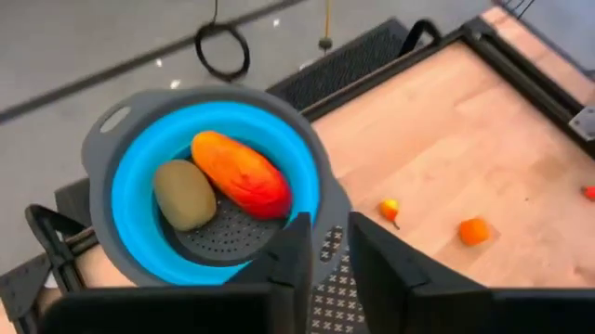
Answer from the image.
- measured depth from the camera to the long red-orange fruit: 28.4 cm
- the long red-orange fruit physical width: 5.2 cm
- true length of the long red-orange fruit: 12.0 cm
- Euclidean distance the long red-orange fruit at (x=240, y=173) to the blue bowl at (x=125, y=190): 10.1 cm
